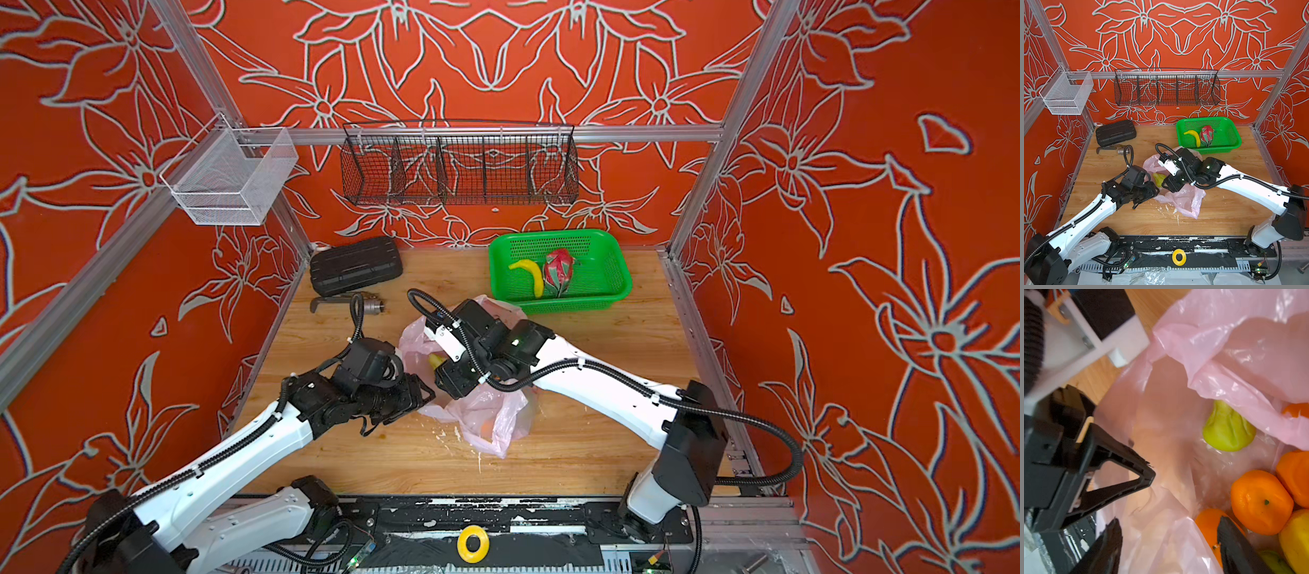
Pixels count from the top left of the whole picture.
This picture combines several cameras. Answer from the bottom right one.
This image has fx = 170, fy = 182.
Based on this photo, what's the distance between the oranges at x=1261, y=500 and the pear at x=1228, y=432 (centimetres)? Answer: About 8 cm.
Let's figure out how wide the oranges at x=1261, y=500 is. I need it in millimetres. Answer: About 63 mm.
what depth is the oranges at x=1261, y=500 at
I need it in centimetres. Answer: About 20 cm.
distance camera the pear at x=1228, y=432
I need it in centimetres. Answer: About 22 cm.
